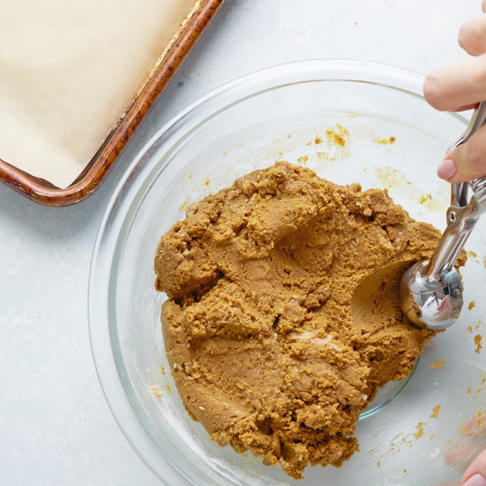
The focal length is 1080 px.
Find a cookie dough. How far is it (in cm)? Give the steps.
Position in the image: (289, 312)
Edge pixels: (264, 460), (314, 173)
Apparent size = √((314 − 264)² + (460 − 173)²) = 291 px
True size ≈ 14.3 cm
Depth = focal length × true size ÷ apparent size = 1080 × 14.3 ÷ 291 = 53.1 cm
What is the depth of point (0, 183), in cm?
59.9
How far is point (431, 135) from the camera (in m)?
0.566
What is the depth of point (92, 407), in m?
0.590
